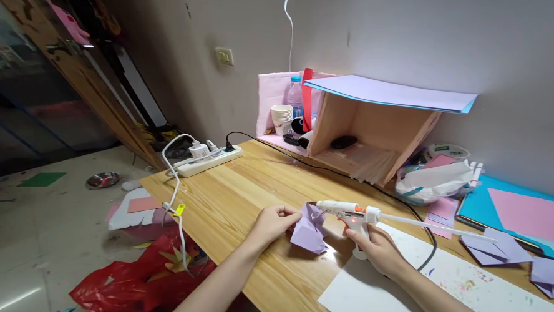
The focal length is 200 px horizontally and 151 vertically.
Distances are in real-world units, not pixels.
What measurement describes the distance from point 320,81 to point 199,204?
17.41 inches

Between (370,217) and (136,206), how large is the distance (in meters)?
1.078

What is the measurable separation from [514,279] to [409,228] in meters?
0.164

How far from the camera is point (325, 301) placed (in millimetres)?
243

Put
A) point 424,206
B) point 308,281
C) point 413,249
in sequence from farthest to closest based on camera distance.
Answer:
point 424,206 → point 413,249 → point 308,281

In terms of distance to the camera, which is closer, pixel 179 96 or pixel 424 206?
pixel 424 206

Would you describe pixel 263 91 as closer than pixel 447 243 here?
No

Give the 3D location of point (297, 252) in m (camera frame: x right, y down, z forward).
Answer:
(0.035, 0.217, 0.307)

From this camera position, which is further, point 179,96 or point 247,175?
point 179,96

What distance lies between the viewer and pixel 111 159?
6.000 ft

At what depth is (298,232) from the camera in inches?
11.57

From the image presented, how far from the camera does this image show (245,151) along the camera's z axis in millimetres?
630

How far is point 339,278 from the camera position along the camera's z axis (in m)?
0.268

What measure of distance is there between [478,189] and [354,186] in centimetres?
27.1

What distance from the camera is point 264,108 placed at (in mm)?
639

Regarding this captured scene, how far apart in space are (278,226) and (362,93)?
1.154 feet

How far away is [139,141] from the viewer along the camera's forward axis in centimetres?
132.2

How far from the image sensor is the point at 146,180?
510 millimetres

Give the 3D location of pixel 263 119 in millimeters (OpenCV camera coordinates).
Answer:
(-41, -153, 663)

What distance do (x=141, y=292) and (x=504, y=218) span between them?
4.007 ft

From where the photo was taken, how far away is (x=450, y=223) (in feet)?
1.138

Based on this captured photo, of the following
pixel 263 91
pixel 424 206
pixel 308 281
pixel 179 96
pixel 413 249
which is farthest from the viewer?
pixel 179 96

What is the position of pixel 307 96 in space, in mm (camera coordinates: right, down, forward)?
(95, -234, 620)
